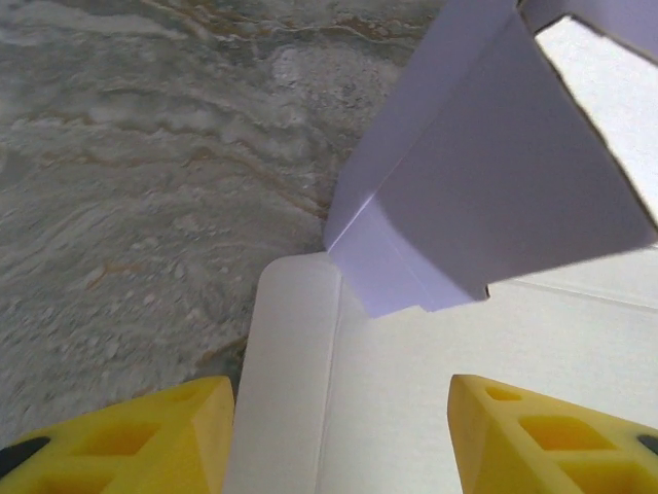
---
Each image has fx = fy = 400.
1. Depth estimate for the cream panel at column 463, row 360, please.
18.7 cm
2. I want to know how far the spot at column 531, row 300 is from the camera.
20.6 cm
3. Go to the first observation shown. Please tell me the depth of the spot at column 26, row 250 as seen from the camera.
15.5 cm
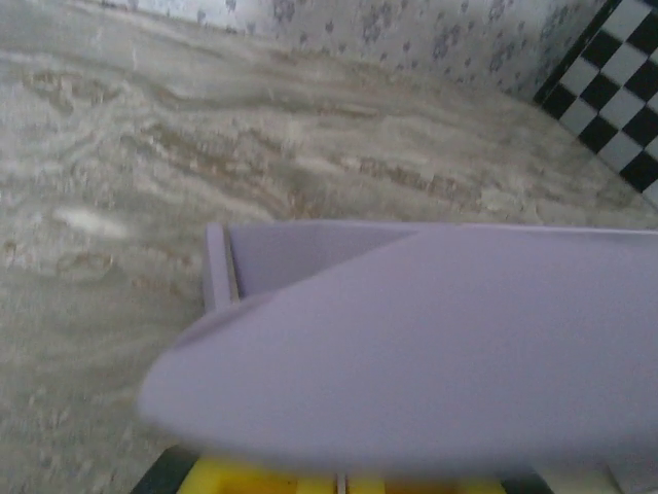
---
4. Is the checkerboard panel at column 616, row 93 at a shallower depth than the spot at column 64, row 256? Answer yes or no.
no
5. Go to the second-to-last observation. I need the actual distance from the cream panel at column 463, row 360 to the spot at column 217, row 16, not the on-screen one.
21.1 cm
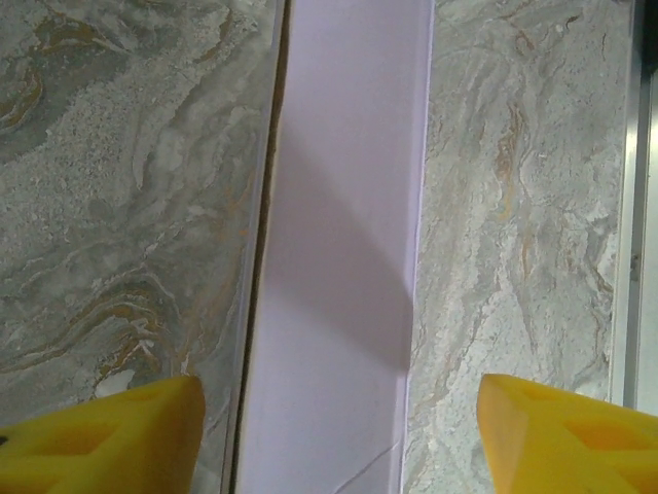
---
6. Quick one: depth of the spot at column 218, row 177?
23.0 cm
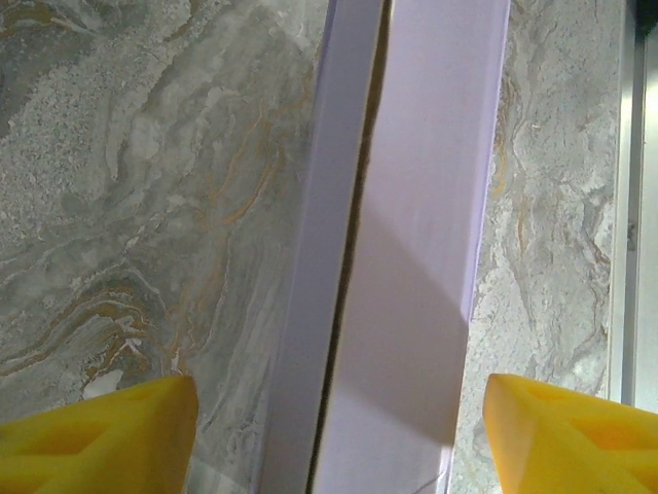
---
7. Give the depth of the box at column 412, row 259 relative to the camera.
8.5 cm
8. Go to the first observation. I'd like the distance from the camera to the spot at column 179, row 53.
19.6 cm
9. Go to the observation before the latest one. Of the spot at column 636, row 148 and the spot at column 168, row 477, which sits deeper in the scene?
the spot at column 636, row 148
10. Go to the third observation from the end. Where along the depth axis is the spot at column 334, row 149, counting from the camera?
32.2 cm
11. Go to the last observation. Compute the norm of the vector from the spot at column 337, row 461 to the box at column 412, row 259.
4.3 cm
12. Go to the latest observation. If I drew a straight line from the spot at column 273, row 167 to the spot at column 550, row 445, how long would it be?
18.9 cm
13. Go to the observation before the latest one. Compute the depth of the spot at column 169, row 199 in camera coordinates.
22.5 cm
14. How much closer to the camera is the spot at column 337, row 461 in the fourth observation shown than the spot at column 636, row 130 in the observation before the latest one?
19.5 cm
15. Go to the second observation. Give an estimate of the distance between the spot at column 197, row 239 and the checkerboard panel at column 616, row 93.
58.8 cm
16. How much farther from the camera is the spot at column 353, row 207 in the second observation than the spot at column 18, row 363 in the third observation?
7.5 cm
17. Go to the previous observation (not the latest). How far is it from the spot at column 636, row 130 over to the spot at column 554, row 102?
6.4 cm
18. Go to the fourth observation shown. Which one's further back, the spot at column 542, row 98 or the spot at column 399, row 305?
the spot at column 542, row 98
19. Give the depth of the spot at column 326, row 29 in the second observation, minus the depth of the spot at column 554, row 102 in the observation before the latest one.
19.9 cm
